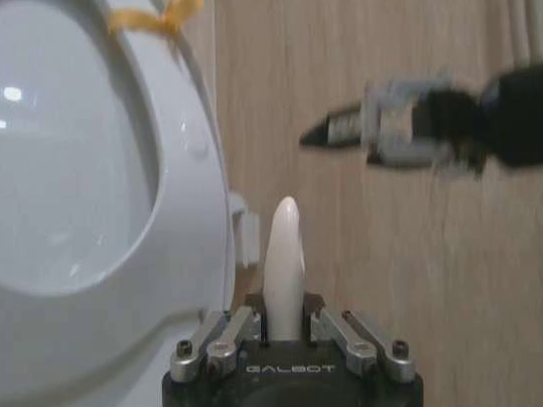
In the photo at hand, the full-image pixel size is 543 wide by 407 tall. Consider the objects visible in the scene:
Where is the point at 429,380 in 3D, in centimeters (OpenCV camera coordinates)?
(23.9, 20.2, 48.5)

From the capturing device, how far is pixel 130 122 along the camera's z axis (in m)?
0.404

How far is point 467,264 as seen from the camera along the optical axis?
0.464 m

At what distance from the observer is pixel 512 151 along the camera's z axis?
0.200 m

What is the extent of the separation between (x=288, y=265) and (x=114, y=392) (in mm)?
252

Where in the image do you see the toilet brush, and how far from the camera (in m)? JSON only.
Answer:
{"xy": [284, 254], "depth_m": 0.177}

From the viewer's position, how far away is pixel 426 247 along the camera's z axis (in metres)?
0.505

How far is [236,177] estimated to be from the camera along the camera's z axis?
0.822 meters

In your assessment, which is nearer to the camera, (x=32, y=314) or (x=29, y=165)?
(x=32, y=314)

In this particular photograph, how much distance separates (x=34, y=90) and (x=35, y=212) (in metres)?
0.103

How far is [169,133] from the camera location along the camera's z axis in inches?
14.75

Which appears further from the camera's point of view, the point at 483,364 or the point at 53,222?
the point at 483,364

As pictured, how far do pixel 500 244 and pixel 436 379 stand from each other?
0.573 feet

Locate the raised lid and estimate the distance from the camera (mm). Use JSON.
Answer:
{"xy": [50, 180], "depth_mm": 334}

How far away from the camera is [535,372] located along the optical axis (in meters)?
0.403

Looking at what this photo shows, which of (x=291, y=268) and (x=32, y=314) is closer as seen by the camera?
(x=291, y=268)

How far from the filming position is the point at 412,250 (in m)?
0.519

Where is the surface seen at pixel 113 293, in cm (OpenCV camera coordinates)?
(-15.3, 6.5, 30.5)

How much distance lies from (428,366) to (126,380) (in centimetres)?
42.3
